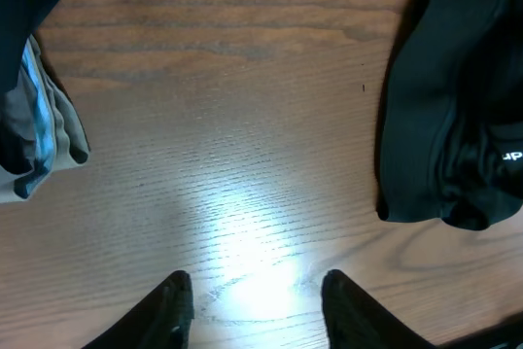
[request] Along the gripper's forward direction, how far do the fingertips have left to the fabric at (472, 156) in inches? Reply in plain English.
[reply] To be level with the fabric at (472, 156), the gripper must still advance 7.3 inches.
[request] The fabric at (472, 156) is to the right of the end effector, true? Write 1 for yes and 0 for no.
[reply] 1
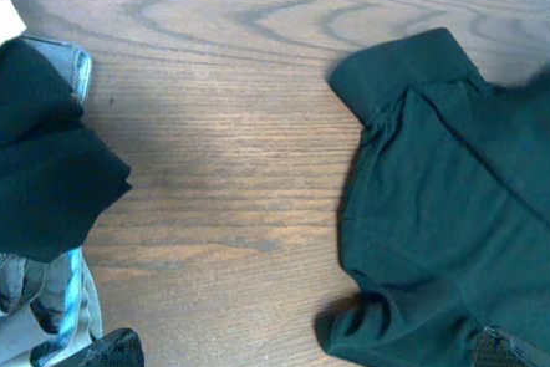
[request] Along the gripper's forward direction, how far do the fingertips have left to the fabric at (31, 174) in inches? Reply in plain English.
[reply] To be level with the fabric at (31, 174), the gripper must still advance 5.3 inches.
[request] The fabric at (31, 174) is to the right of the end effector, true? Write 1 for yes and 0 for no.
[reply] 0
